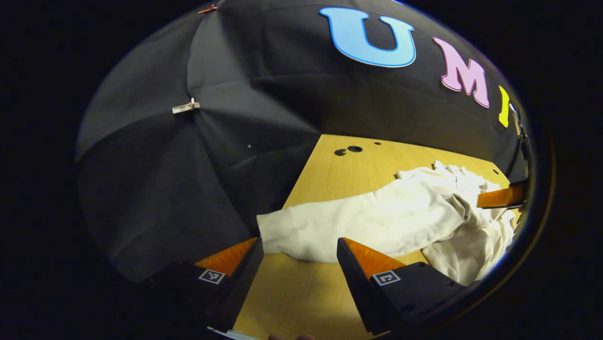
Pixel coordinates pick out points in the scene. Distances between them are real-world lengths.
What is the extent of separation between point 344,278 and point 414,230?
15.2 centimetres

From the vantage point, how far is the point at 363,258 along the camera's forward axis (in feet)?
0.30

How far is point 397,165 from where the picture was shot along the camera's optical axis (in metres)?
0.40

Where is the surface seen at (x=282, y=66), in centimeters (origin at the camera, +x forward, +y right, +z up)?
(41.3, -6.5, 40.3)

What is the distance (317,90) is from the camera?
472 mm

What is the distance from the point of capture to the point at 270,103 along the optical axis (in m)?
0.51

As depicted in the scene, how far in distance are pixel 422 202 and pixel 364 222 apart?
147 mm

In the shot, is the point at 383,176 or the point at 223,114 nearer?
the point at 383,176

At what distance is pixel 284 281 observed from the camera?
6.12 inches

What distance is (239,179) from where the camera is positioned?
55.0cm

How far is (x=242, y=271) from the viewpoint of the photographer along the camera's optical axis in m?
0.07

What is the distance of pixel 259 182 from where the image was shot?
2.009ft

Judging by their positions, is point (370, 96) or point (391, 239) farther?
point (370, 96)

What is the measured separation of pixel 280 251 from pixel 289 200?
4.92 inches

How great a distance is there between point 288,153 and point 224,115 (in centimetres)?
30.8

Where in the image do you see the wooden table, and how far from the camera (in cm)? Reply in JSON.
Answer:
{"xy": [331, 174], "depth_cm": 38.2}

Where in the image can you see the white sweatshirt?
(456,222)

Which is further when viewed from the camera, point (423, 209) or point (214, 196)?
point (214, 196)

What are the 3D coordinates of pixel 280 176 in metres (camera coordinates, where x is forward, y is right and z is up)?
(0.660, -0.090, -0.031)
